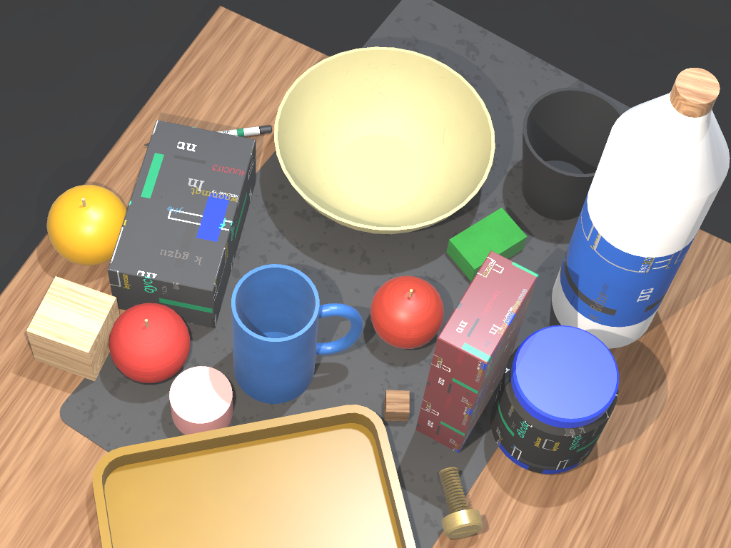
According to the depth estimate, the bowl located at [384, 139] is 51.7 inches from the camera.
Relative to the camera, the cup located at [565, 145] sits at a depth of 51.1 inches.
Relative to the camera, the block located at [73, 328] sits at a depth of 45.2 inches.
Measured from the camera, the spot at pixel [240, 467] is 45.4 inches away.
